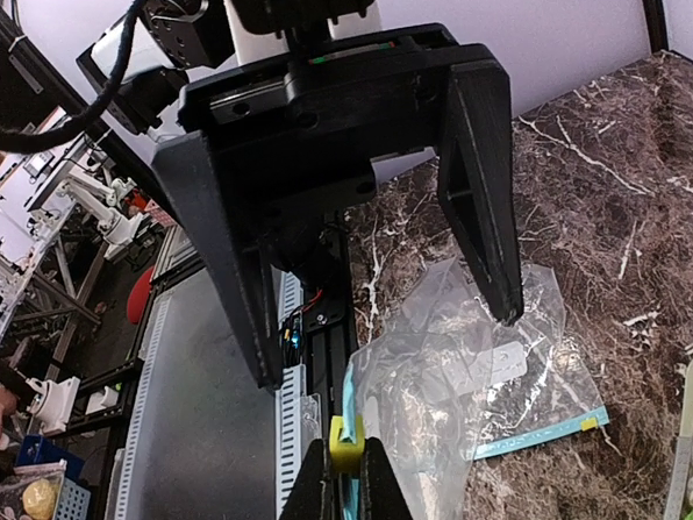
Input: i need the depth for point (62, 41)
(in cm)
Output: about 48.9 cm
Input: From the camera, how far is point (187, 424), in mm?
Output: about 572 mm
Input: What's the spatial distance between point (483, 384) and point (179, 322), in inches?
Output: about 24.8 in
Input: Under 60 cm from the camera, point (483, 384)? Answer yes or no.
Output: yes
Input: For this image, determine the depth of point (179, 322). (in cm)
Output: about 77.2 cm
